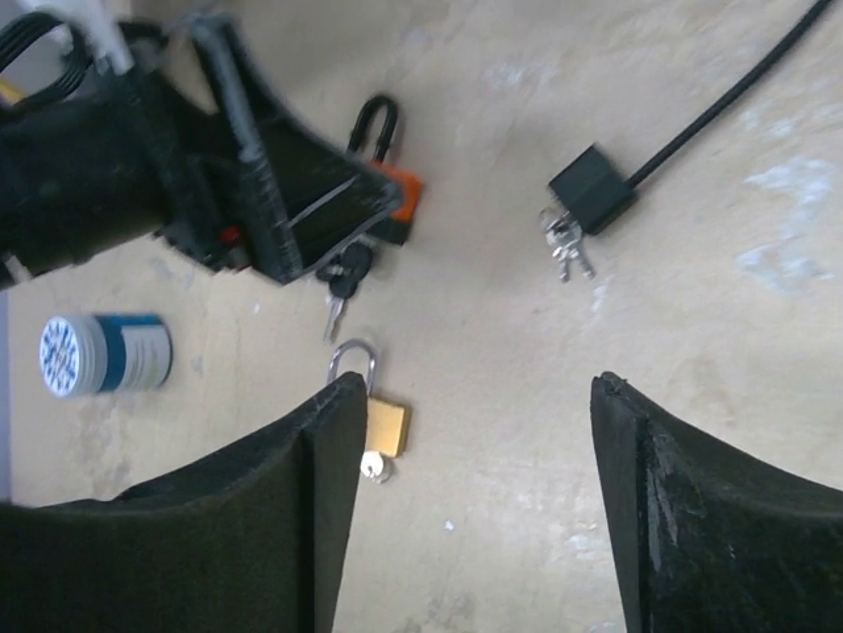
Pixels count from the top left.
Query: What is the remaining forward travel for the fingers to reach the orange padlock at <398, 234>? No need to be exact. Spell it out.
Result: eighteen centimetres
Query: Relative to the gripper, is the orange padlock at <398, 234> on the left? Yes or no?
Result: yes
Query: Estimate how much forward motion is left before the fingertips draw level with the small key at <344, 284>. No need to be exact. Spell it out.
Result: seventeen centimetres
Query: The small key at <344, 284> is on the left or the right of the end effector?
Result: left
